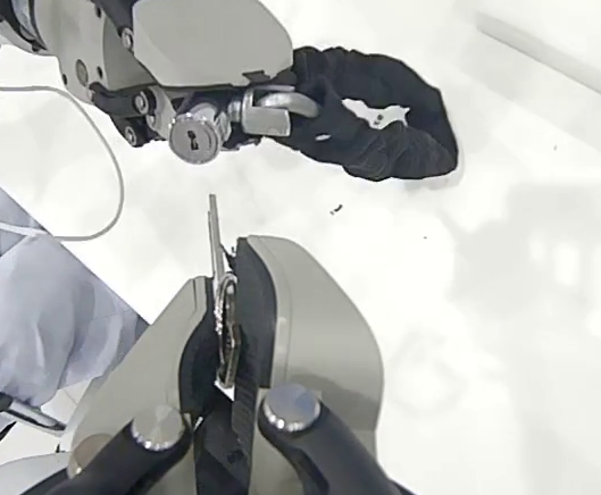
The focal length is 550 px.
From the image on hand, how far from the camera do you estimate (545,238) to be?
42.1 centimetres

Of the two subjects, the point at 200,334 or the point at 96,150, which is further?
the point at 96,150

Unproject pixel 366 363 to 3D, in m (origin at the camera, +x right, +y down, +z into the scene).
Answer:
(0.012, 0.022, 0.103)

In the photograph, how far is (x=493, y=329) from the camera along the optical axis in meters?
0.43

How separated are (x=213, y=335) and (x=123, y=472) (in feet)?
0.14

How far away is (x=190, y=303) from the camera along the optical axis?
0.12 metres

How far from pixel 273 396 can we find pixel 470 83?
406 mm

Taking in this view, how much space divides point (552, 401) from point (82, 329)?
628 mm

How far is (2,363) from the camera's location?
2.368 feet

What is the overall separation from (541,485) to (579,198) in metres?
0.22

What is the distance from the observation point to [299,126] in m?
0.20

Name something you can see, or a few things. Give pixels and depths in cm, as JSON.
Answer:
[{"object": "keyhole", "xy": [192, 139], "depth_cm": 17.6}]

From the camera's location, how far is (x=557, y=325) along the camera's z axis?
0.42 meters

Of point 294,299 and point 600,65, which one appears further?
point 600,65

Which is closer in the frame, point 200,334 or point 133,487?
point 133,487

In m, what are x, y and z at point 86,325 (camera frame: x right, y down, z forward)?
(-0.321, 0.117, 0.777)

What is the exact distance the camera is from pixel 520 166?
427mm

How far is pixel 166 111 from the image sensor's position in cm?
21.9
